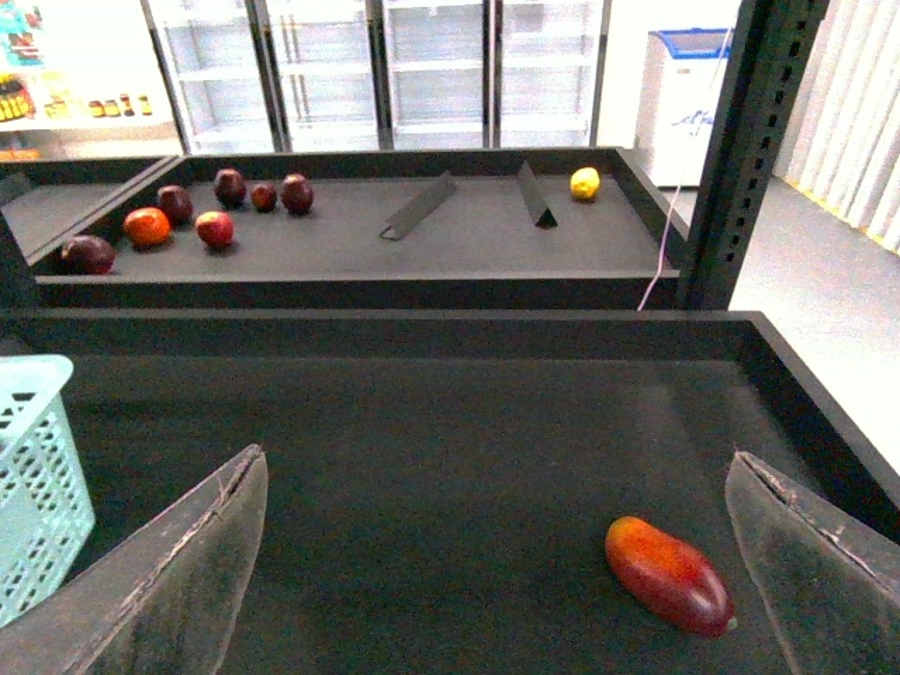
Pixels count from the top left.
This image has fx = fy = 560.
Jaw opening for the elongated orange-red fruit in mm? 68 millimeters
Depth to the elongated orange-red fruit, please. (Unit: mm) It's 468 millimeters away.
